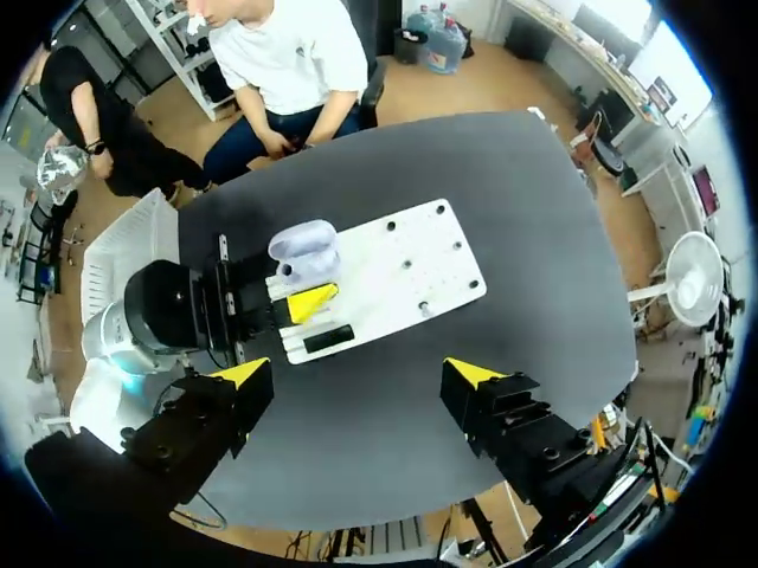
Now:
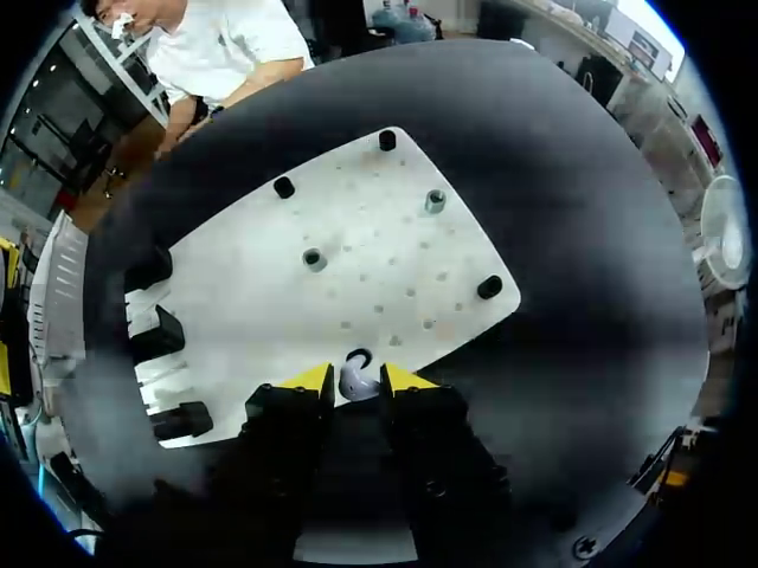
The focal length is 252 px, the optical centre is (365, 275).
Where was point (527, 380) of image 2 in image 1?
[486, 325]
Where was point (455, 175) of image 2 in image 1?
[467, 231]
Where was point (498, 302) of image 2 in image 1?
[476, 291]
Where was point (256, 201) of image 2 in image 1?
[376, 230]
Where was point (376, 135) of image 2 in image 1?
[435, 205]
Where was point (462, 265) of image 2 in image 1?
[464, 274]
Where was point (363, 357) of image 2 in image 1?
[426, 304]
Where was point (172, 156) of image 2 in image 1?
[286, 170]
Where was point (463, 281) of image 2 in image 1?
[463, 280]
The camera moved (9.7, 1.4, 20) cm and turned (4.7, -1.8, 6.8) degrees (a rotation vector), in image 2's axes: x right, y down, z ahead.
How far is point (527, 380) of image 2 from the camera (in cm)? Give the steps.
Match in image 1: (486, 325)
Lens distortion: too large to triangulate
Estimated depth ≈ 11.8 cm
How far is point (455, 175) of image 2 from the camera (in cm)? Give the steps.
Match in image 1: (467, 231)
Lens distortion: too large to triangulate
Estimated depth ≈ 16.0 cm
